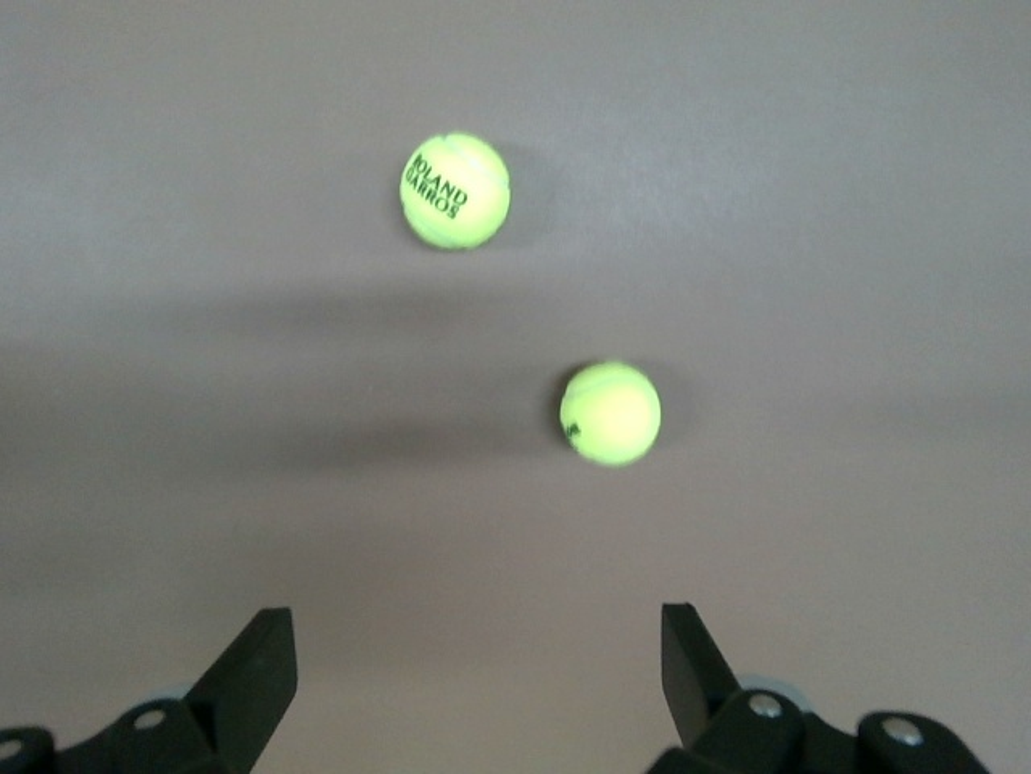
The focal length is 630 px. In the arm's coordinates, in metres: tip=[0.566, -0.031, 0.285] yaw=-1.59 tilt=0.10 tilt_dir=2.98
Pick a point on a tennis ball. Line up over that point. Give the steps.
Tennis ball: pixel (456, 194)
Where the gripper would land: (505, 383)
Gap right in the picture ≈ -0.025 m
Gap up in the picture ≈ 0.126 m
Picture right, in the arm's axes = (cos(yaw), sin(yaw)) = (cos(-1.59), sin(-1.59)) = (-0.019, -1.000)
Picture up, in the arm's axes = (-sin(yaw), cos(yaw)) = (1.000, -0.019)
Move = gap right × picture right + gap up × picture up = -0.025 × (-0.019, -1.000) + 0.126 × (1.000, -0.019) = (0.126, 0.023) m
Target = tip + move = (0.566, -0.031) + (0.126, 0.023) = (0.692, -0.008) m
Distance to move = √(0.126² + 0.023²) = 0.128 m
Lined up before the move (within 0.02 m)? 0.128 ≥ 0.02, so no
